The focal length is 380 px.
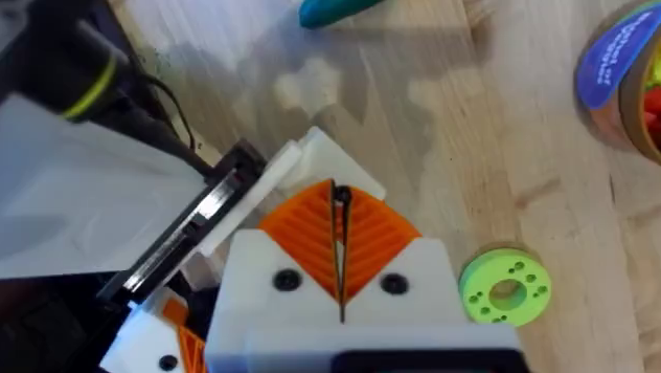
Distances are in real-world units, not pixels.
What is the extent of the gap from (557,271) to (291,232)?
1.160ft

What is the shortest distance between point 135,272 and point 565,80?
362 mm

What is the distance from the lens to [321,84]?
0.347m

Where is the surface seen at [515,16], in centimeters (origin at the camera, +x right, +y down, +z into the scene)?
(15.6, -14.4, 32.0)

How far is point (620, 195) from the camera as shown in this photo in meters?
0.368

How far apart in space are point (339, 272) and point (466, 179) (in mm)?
258

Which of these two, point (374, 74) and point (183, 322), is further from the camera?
point (374, 74)

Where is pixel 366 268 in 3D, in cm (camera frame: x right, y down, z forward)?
(1.4, 3.2, 15.0)

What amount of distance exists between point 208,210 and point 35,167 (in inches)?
3.01

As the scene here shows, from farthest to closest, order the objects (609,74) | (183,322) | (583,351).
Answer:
1. (583,351)
2. (609,74)
3. (183,322)

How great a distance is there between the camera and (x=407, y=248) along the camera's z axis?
0.514 ft

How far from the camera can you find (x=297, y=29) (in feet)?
1.090

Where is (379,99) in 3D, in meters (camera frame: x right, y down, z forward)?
(0.045, -0.080, 0.348)

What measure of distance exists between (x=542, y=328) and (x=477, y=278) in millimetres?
116

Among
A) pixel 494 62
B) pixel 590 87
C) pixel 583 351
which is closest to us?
pixel 590 87

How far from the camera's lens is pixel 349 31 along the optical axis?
33.1 cm

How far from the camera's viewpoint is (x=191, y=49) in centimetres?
34.3

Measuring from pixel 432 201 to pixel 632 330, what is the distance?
10.80 inches

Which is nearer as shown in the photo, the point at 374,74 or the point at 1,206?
the point at 1,206

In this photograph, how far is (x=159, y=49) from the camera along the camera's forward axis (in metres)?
0.344

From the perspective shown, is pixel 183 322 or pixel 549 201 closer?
pixel 183 322

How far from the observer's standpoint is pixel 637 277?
0.397 metres

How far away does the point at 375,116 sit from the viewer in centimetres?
35.4
